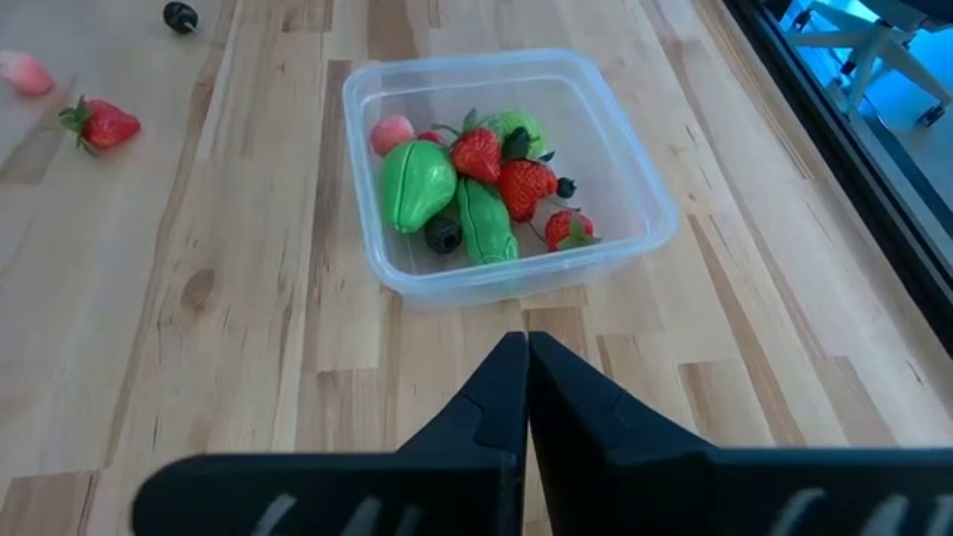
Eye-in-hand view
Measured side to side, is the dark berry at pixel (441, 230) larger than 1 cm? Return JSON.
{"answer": true}
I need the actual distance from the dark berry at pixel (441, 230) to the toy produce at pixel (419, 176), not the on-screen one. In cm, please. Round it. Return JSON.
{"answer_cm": 4}
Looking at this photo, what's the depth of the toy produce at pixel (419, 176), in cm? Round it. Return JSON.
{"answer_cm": 30}
